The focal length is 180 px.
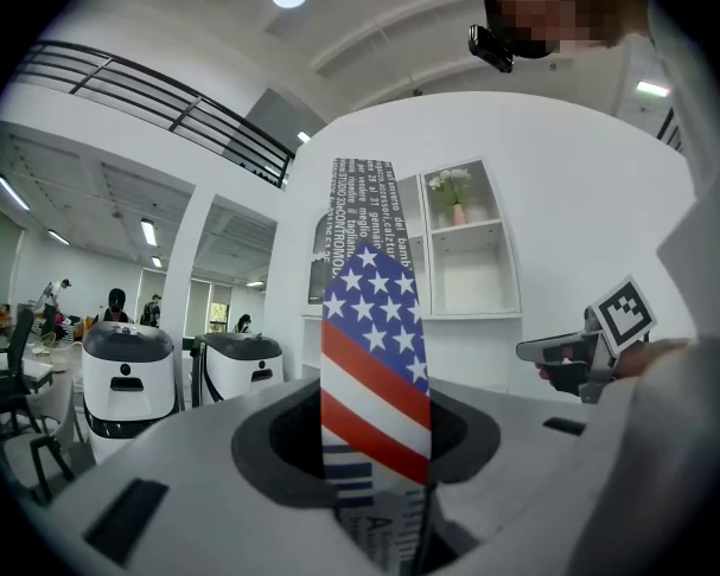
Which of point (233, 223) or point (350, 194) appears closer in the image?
point (350, 194)

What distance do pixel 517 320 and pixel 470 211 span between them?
50.6 cm

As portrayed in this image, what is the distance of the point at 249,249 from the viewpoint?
9.608 ft

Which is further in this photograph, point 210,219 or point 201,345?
point 210,219

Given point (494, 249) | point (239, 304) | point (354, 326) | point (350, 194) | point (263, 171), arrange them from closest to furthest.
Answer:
point (354, 326), point (350, 194), point (494, 249), point (263, 171), point (239, 304)

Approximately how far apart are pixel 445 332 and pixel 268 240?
2.730m

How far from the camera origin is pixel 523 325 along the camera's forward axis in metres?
0.406

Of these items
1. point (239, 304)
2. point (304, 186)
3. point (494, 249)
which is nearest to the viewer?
point (494, 249)

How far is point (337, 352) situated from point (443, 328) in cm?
81.0

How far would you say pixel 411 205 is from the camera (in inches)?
36.45

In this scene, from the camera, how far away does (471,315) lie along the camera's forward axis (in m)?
0.506

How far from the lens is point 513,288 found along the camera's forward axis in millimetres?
451

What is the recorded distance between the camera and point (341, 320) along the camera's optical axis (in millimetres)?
77

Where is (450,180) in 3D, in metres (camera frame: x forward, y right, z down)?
(0.609, 0.360, -0.431)

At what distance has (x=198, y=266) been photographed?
3.719 metres

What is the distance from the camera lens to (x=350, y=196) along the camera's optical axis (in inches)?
4.22

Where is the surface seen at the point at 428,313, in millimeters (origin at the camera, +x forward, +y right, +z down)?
(587, 236, 87)

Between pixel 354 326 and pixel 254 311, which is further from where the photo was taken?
pixel 254 311

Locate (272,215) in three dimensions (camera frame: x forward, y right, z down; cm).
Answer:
(185.9, -100.9, -84.2)

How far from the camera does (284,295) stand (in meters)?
1.518

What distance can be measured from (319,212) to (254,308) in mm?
6161

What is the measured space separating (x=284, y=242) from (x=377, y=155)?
118.4 cm

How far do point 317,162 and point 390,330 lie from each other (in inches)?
86.97
